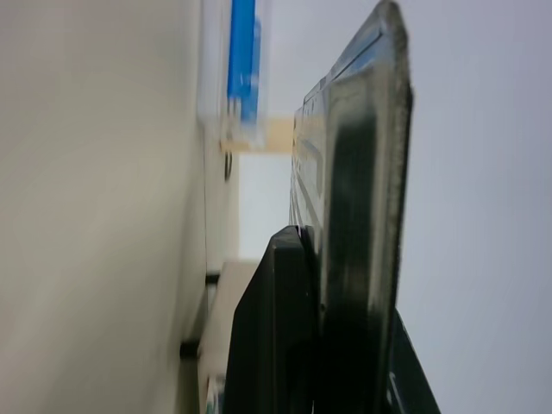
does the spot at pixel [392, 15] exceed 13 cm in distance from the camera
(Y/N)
N
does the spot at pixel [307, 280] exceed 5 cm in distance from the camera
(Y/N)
Y
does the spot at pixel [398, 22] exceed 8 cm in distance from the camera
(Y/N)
N
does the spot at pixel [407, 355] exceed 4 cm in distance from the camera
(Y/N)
Y
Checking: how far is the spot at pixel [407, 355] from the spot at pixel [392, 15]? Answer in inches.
2.5 in
